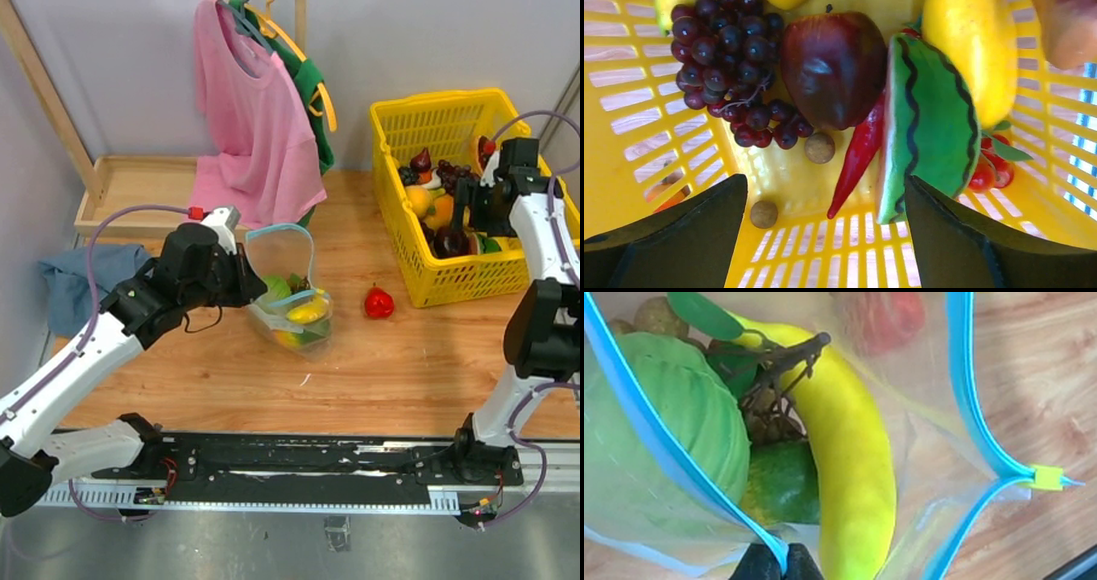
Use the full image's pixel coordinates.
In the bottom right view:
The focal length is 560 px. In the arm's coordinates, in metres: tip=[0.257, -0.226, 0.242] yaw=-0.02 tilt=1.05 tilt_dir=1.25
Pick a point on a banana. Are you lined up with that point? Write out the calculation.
Banana: pixel (851, 456)
Where the gripper would land, going straight down: (616, 541)
Offset right in the picture ≈ 0.065 m
Offset up in the picture ≈ 0.040 m
Picture right, in the arm's axes = (cos(yaw), sin(yaw)) = (cos(-0.02), sin(-0.02)) = (1.000, -0.020)
Picture up, in the arm's axes = (-sin(yaw), cos(yaw)) = (0.020, 1.000)
Move = offset right × picture right + offset up × picture up = 0.065 × (1.000, -0.020) + 0.040 × (0.020, 1.000) = (0.066, 0.039) m
Target = tip + move = (0.257, -0.226) + (0.066, 0.039) = (0.323, -0.187) m
Distance to move = √(0.066² + 0.039²) = 0.077 m
Lined up (within 0.02 m)? 0.077 ≥ 0.02, so no
